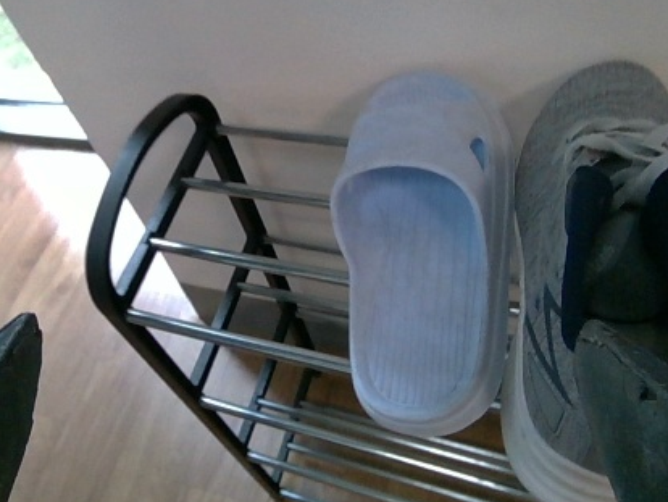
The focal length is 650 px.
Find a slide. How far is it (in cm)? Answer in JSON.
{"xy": [425, 268], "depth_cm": 37.4}
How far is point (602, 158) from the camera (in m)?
0.30
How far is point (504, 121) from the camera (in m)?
0.46
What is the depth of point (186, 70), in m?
0.53
